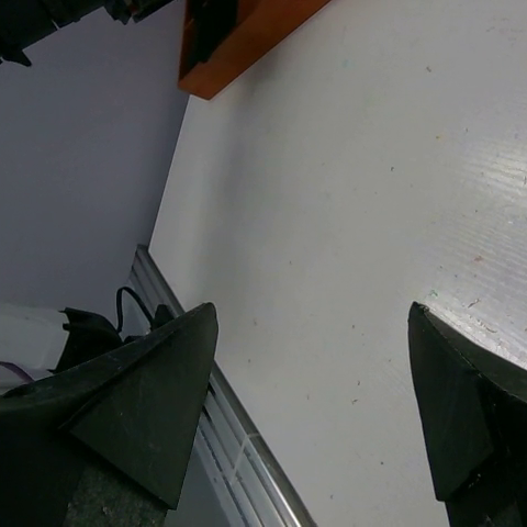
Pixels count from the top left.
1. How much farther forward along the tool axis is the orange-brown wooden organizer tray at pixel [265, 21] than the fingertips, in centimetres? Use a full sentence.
Counting only the direction the gripper points, the orange-brown wooden organizer tray at pixel [265, 21] is ahead of the jaw tips by 41 cm.
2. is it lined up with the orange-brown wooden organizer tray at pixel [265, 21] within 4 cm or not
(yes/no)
no
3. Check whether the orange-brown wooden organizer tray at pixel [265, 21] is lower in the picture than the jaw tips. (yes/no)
No.
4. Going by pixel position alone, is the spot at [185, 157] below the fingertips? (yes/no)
No.
